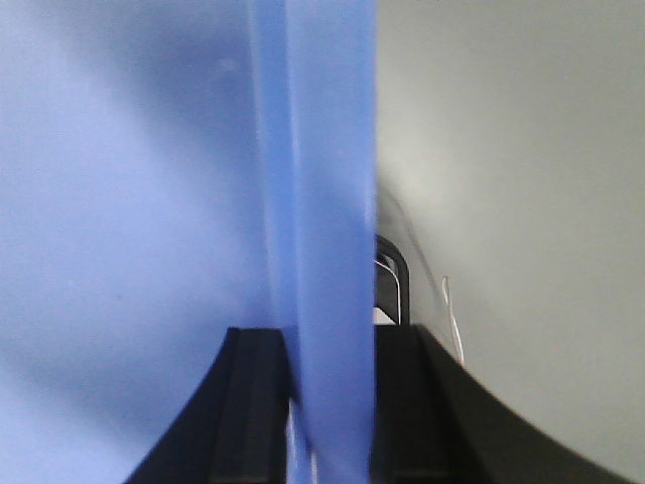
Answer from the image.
what depth is point (124, 205) at
[A] 134 millimeters
[B] 85 millimeters
[A] 134 millimeters

depth of point (30, 177) relative to point (348, 133), how much more
[A] 69 millimeters
[B] 25 millimeters
[C] 115 millimeters
[D] 42 millimeters
[D] 42 millimeters

Say the depth of point (276, 290).
[A] 138 millimeters
[B] 78 millimeters
[C] 245 millimeters
[A] 138 millimeters

the depth at point (232, 306)?
[A] 143 millimeters
[B] 230 millimeters
[A] 143 millimeters

Judge whether point (205, 65) lies more than 60 millimeters away from the camera.
[A] No
[B] Yes
[B] Yes

Is the separation between point (244, 39) and the camera under 300 millimeters?
[A] Yes
[B] No
[A] Yes

